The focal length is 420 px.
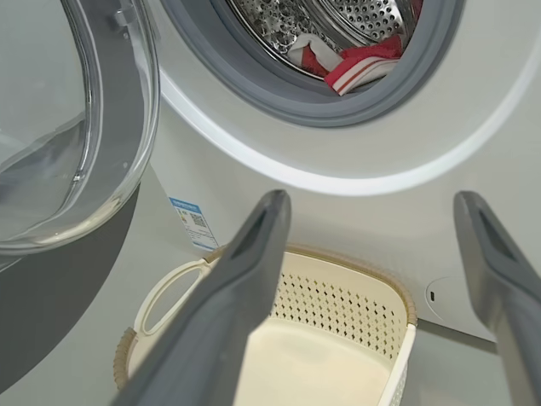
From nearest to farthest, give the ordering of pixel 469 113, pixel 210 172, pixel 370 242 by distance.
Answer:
pixel 469 113
pixel 370 242
pixel 210 172

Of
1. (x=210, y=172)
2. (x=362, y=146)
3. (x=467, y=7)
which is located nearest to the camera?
(x=467, y=7)

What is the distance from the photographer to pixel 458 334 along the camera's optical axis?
21.31 inches

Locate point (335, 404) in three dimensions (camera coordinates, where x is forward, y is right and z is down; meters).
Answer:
(0.515, 0.079, 0.248)

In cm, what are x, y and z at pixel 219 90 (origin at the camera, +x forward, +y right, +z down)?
(50.7, -5.8, -13.2)

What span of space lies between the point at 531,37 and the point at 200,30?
337mm

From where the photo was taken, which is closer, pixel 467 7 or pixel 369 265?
pixel 467 7

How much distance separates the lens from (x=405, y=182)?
412mm

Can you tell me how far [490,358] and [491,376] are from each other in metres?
0.03

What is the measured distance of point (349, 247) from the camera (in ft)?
1.71

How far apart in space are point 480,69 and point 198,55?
306mm

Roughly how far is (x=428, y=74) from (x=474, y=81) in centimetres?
3.9

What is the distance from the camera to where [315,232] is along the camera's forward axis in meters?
0.54

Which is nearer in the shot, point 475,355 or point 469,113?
point 469,113

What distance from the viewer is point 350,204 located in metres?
0.47

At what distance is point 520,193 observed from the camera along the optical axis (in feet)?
1.12

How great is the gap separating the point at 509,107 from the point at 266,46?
318 millimetres

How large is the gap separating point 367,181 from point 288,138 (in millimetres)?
105

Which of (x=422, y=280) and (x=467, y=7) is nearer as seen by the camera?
(x=467, y=7)

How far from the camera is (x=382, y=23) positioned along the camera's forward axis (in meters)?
0.72

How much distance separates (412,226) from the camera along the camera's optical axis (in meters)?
0.44

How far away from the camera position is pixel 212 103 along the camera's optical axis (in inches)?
20.68

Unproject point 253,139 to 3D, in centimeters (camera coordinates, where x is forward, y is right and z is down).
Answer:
(52.4, -2.0, -7.9)
